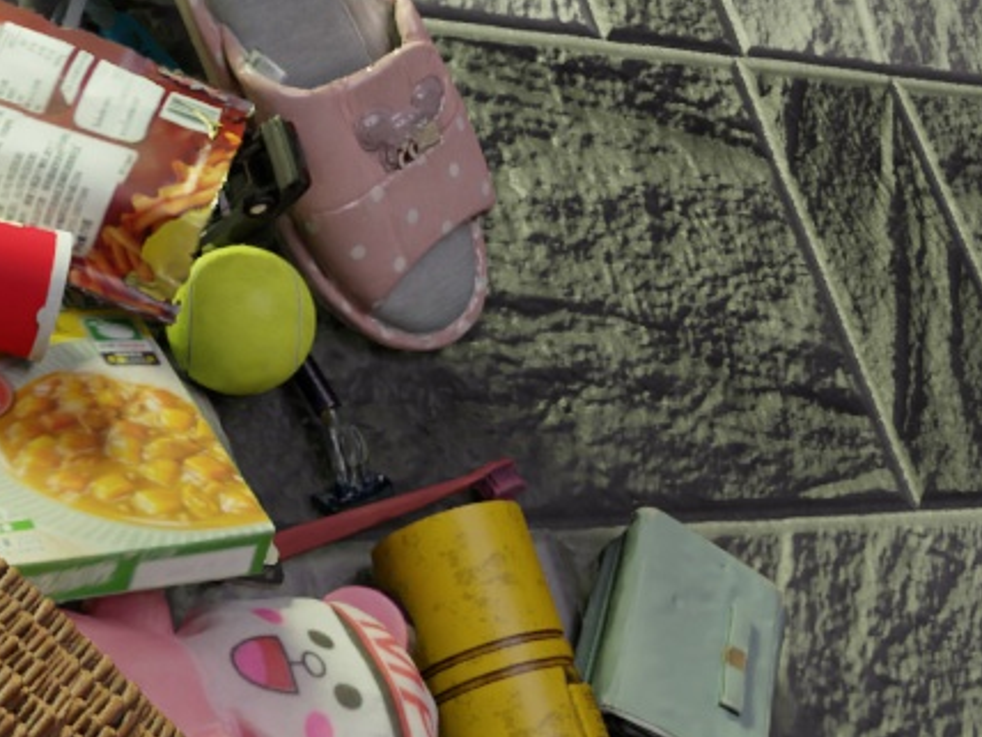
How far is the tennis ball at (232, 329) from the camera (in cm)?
92.0
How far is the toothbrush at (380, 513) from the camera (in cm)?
92.9
